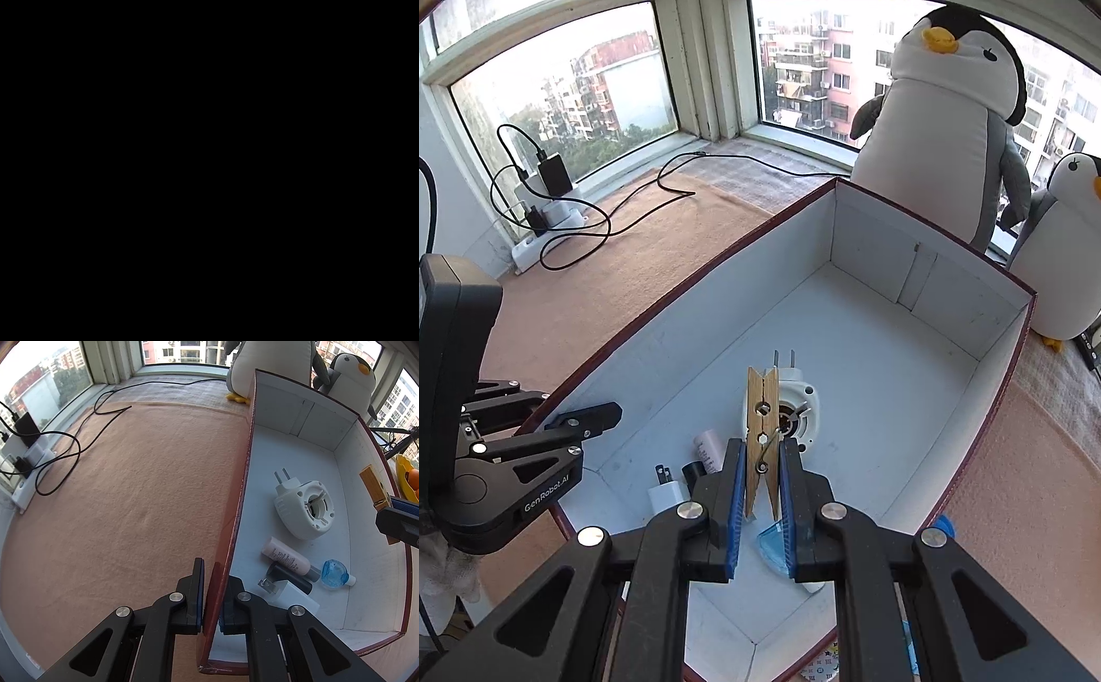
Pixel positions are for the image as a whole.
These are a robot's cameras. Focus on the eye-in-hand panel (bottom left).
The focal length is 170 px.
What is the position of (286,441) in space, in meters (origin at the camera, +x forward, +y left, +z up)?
(0.256, -0.129, 0.119)

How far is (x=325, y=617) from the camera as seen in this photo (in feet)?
0.469

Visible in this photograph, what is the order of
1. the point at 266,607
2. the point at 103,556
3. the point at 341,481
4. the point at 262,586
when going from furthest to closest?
the point at 341,481 > the point at 103,556 > the point at 262,586 > the point at 266,607

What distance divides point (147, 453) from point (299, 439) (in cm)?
25.7

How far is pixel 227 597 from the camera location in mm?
78

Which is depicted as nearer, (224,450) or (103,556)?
(103,556)

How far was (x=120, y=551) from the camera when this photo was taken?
6.64 inches

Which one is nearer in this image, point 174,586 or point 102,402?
point 174,586

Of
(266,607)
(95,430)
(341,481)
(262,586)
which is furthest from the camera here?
(95,430)

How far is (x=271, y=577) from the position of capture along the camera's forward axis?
0.163 m

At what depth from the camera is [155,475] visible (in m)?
0.212

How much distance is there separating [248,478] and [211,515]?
0.234ft

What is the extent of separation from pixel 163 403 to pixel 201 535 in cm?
28.0

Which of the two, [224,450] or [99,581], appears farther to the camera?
[224,450]

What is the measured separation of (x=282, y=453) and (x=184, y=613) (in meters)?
0.251

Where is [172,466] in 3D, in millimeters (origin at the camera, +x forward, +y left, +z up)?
(219, 48, 59)

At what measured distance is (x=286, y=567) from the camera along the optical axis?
0.156m

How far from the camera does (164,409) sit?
283 mm

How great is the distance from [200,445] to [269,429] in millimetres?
128

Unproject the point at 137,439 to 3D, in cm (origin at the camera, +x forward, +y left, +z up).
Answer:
(24.2, 11.4, 11.5)

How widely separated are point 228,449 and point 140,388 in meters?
0.316

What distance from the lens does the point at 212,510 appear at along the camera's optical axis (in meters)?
0.196

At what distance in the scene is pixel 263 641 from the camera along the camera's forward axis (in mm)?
48
